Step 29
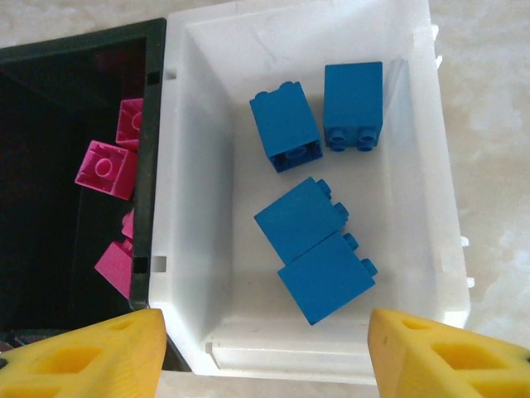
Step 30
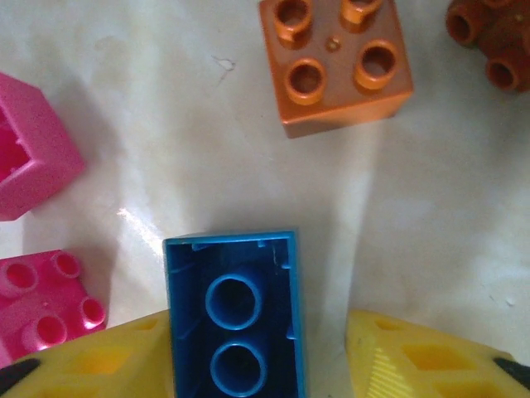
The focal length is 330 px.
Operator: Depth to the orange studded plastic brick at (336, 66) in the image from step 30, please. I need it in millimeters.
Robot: ~75 mm.
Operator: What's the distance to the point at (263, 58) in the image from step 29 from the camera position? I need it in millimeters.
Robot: ~179 mm.
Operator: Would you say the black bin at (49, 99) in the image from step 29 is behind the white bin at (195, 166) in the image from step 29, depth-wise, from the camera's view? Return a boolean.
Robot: True
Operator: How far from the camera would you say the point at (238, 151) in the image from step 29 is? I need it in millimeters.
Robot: ~222 mm.
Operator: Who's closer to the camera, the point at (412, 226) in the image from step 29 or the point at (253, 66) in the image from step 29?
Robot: The point at (412, 226) in the image from step 29.
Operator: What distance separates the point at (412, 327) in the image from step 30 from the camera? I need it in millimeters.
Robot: ~77 mm.
